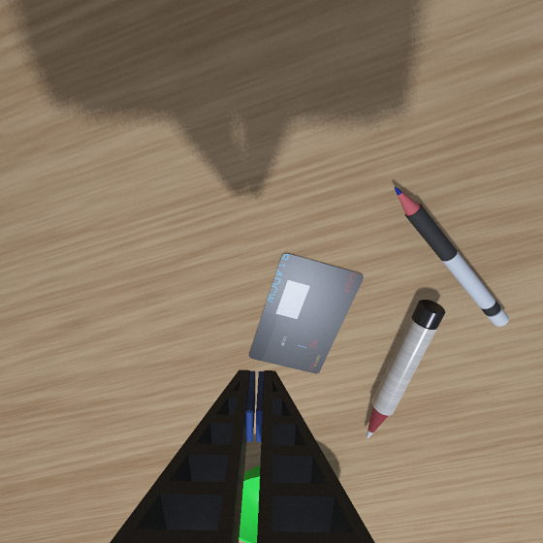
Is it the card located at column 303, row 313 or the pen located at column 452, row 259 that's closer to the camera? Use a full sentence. Between the pen located at column 452, row 259 and the card located at column 303, row 313, the nearer to the camera turns out to be the pen.
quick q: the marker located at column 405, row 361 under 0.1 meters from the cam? Nope.
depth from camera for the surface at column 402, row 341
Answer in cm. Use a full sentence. In this image, the depth of the surface at column 402, row 341 is roughly 21.9 centimeters.
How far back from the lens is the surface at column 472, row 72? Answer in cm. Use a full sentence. Measured from the camera, the surface at column 472, row 72 is 15.9 centimeters away.
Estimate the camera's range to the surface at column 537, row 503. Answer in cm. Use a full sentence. The surface at column 537, row 503 appears at a camera distance of 31.1 centimeters.
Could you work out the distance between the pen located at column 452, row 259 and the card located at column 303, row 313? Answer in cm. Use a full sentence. Taking depth into account, the pen located at column 452, row 259 and the card located at column 303, row 313 are 9.5 centimeters apart.
